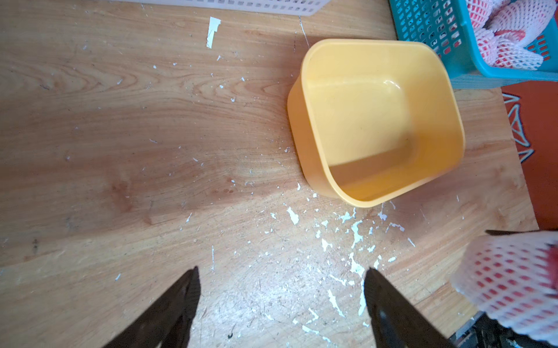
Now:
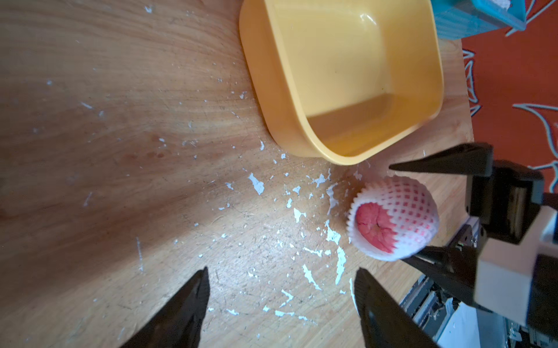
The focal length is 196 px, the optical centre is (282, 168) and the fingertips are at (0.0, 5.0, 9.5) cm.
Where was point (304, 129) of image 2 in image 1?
[327, 178]
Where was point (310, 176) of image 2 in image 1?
[337, 213]
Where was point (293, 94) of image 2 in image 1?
[320, 151]
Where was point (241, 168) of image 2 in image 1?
[282, 203]
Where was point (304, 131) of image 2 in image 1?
[327, 179]
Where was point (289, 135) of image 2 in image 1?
[318, 180]
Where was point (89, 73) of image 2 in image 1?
[198, 140]
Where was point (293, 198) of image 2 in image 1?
[322, 230]
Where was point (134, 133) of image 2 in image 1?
[218, 176]
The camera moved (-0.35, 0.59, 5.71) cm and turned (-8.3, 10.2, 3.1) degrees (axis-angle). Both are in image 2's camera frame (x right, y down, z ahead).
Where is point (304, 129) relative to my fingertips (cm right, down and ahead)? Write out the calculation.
In image 1: (327, 178)
Lens distortion: small, but non-square pixels can throw off triangulation
Estimated depth ≈ 12.1 cm
Right of the camera ≈ 1.4 cm
Down from the camera ≈ -2.2 cm
From the fingertips = (right, down, depth) − fingertips = (1.4, -2.2, 12.1) − (0.0, 5.0, 9.5) = (1.4, -7.2, 2.6) cm
Between the fingers? no
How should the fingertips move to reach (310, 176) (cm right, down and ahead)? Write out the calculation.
In image 1: (337, 213)
Lens distortion: small
With the camera's turn undone = (337, 213) rotated by (8.3, -10.2, -3.1) degrees = (301, 181)
Disparity in x = 301 − 310 = -9 px, too small to triangulate
Estimated depth ≈ 20.8 cm
Right of the camera = (x − centre x) × depth ÷ focal length = (310 − 282) × 20.8 ÷ 196 = 3.0 cm
Down from the camera = (y − centre y) × depth ÷ focal length = (176 − 168) × 20.8 ÷ 196 = 0.8 cm
From the fingertips = (right, down, depth) − fingertips = (3.0, 0.8, 20.8) − (0.0, 5.0, 9.5) = (3.0, -4.2, 11.3) cm
Between the fingers? no
